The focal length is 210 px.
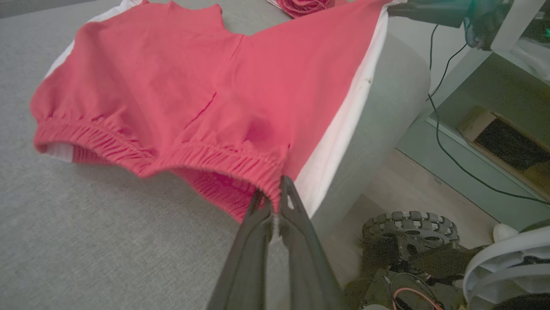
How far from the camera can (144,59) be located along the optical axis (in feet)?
0.726

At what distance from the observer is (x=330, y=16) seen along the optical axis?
0.778 ft

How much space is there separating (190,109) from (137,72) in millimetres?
74

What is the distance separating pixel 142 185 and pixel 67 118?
6.8cm

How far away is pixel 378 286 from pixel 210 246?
15.17 inches

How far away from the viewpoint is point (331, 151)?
5.05 inches

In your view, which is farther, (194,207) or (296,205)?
(194,207)

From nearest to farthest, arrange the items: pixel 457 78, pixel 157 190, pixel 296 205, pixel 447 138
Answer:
pixel 296 205 → pixel 157 190 → pixel 457 78 → pixel 447 138

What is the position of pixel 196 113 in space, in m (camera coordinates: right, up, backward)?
(-0.073, 0.048, -0.195)

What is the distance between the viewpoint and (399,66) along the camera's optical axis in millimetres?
452

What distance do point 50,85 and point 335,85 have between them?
0.743ft

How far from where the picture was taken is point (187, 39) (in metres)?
0.261

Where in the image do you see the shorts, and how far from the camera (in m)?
(180, 95), 0.206 m

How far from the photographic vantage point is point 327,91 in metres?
0.173

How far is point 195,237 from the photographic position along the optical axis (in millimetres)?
166

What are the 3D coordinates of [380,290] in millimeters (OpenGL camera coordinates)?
(204, -243, -398)

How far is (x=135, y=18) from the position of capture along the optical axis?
26.8cm

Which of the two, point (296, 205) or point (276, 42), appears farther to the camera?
point (276, 42)
